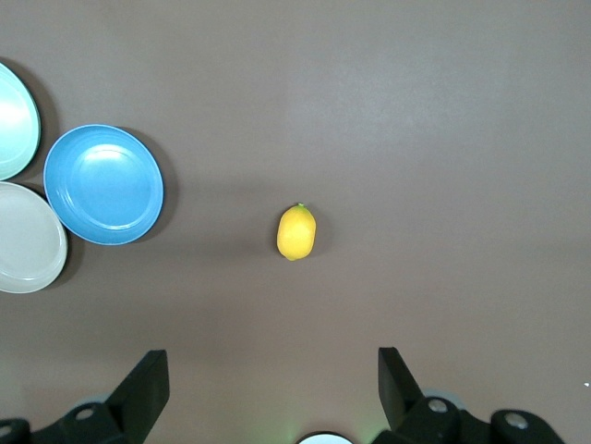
The gripper is lined up with the lemon once it moves 1.3 cm right and 0.2 cm up.
Projected onto the approach axis, the distance from the fingertips to the lemon comes to 38.9 cm.
